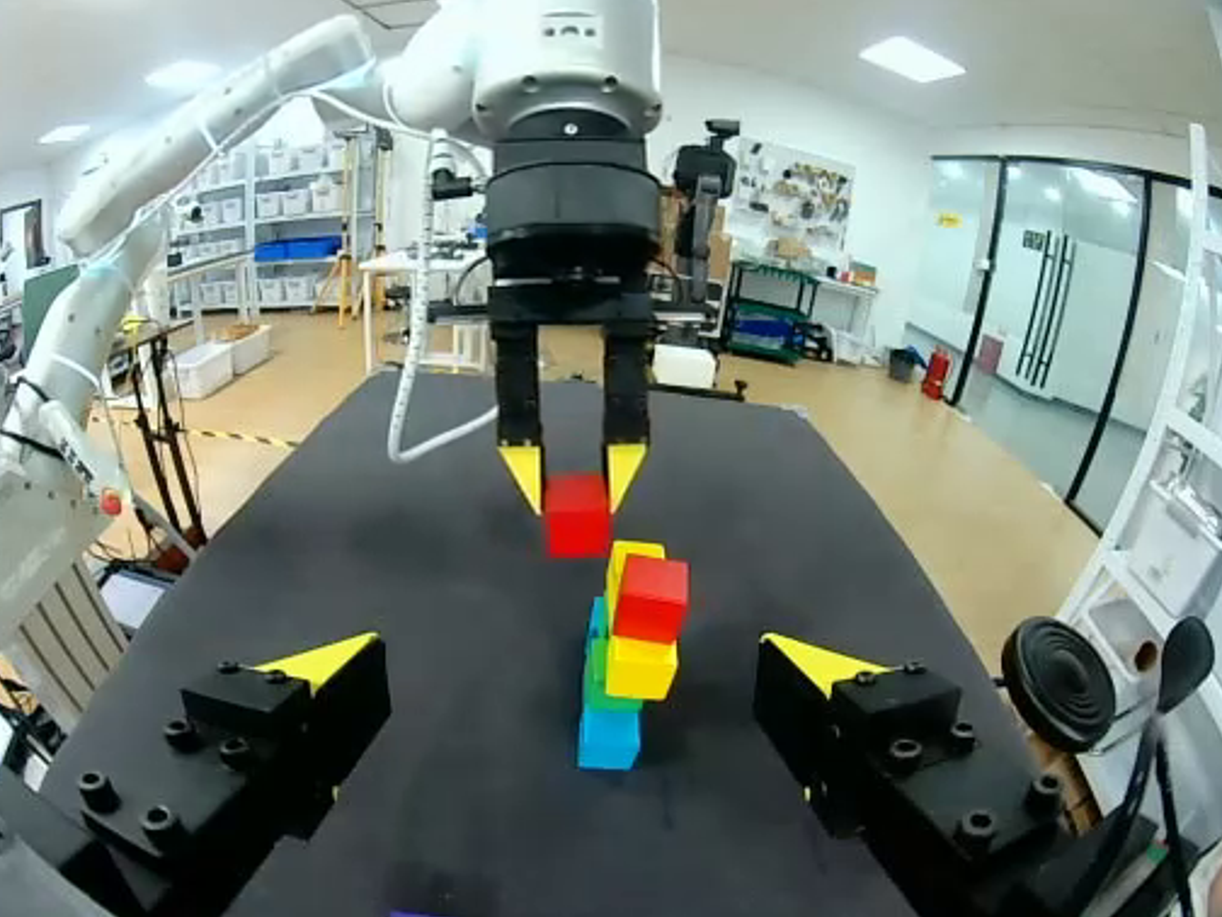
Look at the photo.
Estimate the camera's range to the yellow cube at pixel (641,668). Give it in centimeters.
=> 22.6
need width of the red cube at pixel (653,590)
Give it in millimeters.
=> 30
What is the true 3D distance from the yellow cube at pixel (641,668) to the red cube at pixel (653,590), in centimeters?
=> 4.0
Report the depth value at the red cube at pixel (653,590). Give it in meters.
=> 0.222
